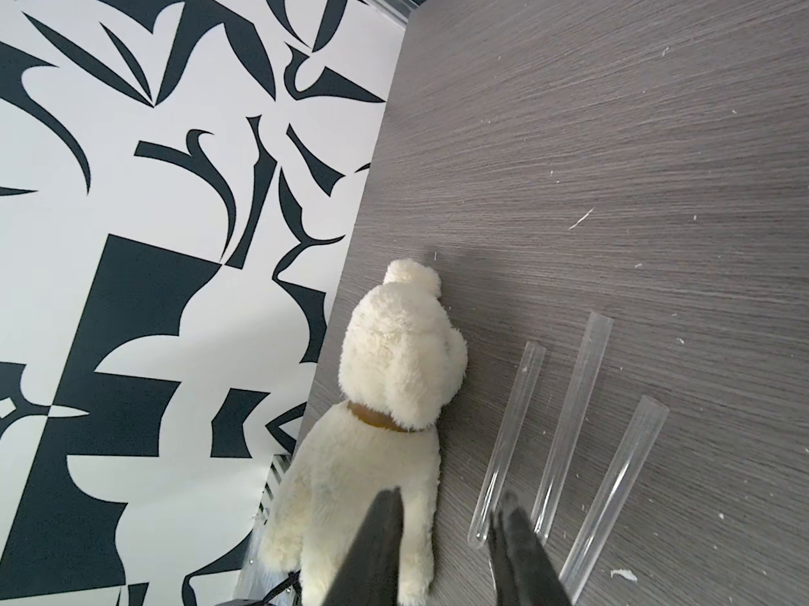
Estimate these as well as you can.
**Question:** Tool tip moves 0.1 meters along its heading. Still short of the test tube at pixel x=531, y=362 afterwards? Format: JSON
**Answer:** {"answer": true}

**Question:** The plush dog: nearer than 0.6 meters to the end effector's fingertips? Format: JSON
**Answer:** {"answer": true}

**Question:** Operator check: the test tube at pixel x=531, y=362 left or right of TCP? Format: JSON
**Answer:** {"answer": "right"}

